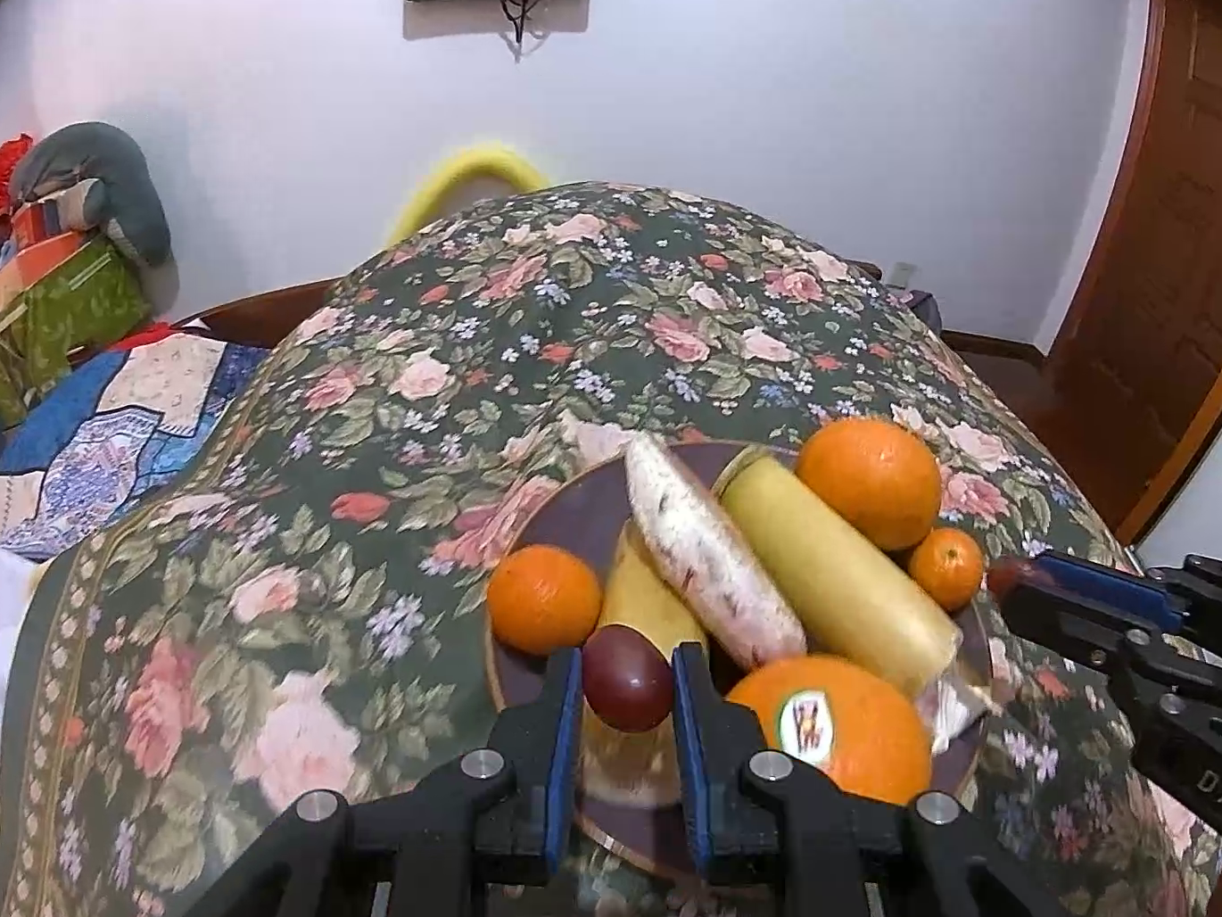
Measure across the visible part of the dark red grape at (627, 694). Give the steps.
Real size ~ 2.4 cm
Edges: (627, 626), (627, 731)
Size in the image = 731 - 626 = 105 px
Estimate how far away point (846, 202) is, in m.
1.29
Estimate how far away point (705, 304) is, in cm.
40.7
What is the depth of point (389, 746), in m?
0.15
